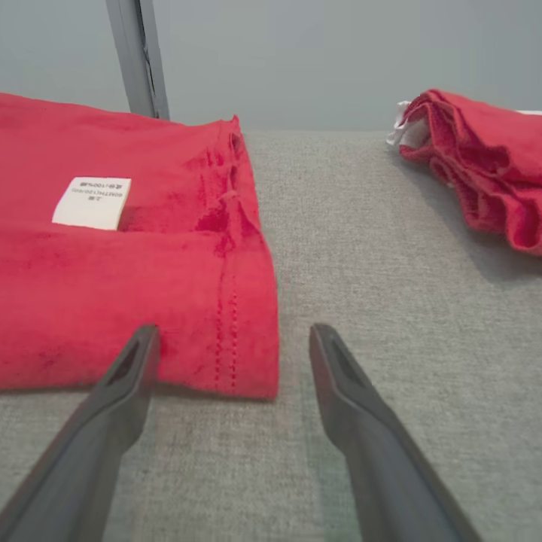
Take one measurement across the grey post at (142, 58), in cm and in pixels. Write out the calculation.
Real span ≈ 6.6 cm
Edges: (119, 62), (160, 56)
Span in the image = sqrt((160 - 119)^2 + (62 - 56)^2) = 41 px
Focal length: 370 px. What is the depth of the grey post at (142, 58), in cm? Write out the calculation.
Distance = focal length * real span / span in the image = 370 * 6.6 / 41 = 59.6 cm
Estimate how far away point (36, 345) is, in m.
0.11
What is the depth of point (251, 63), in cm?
54.2
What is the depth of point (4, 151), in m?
0.21
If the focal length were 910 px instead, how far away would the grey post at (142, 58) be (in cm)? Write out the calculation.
Distance = focal length * real span / span in the image = 910 * 6.6 / 41 = 146.5 cm
